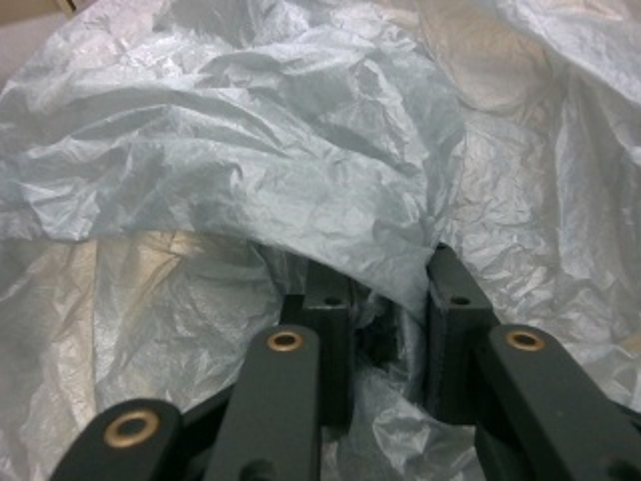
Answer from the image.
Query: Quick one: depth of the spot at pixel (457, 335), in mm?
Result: The spot at pixel (457, 335) sits about 81 mm away.
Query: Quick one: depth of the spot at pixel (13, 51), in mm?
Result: The spot at pixel (13, 51) sits about 1270 mm away.
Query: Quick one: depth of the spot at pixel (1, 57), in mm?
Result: The spot at pixel (1, 57) sits about 1259 mm away.
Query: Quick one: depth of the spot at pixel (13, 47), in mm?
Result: The spot at pixel (13, 47) sits about 1277 mm away.
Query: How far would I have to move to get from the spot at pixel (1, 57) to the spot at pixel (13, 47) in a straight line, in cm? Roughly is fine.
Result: I'd say 5 cm.
